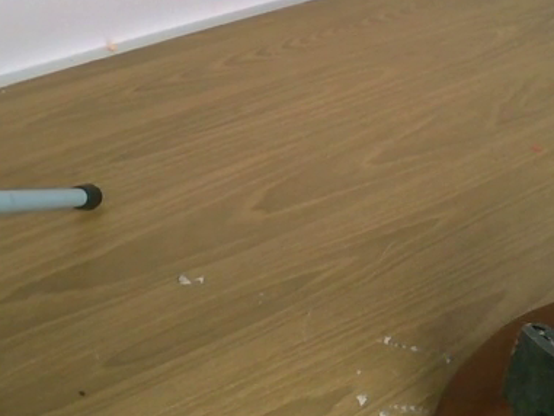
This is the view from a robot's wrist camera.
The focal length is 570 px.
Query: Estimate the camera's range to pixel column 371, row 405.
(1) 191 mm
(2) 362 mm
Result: 2
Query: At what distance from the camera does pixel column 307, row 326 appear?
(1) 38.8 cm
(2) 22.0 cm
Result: 1
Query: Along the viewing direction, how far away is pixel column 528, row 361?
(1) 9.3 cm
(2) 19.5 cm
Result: 1
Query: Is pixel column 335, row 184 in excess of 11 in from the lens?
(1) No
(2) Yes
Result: 2
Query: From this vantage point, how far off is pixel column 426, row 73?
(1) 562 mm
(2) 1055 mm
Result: 1
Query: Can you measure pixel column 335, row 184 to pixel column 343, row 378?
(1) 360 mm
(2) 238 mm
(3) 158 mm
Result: 3
